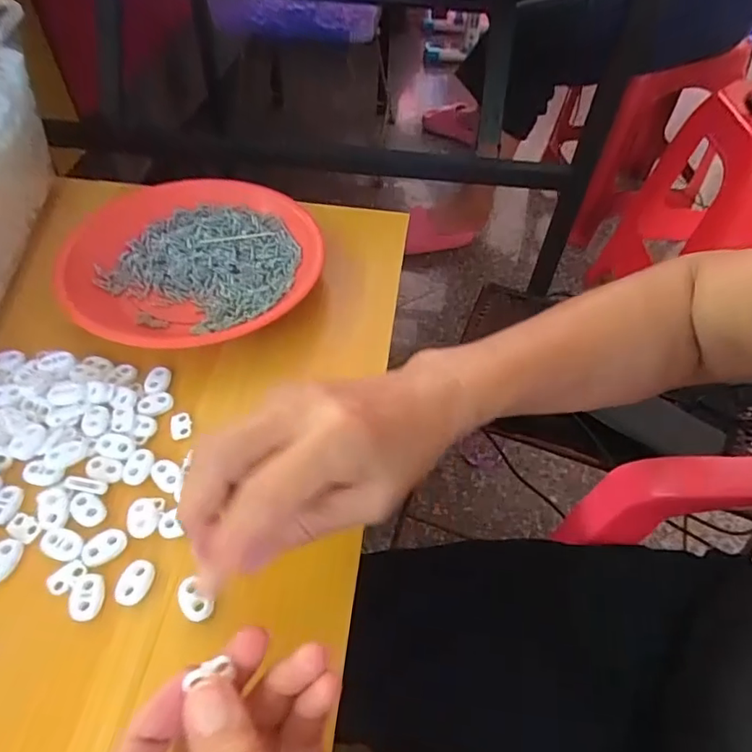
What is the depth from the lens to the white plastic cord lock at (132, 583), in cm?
27.8
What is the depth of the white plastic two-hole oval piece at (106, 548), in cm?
28.8
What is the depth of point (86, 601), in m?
0.270
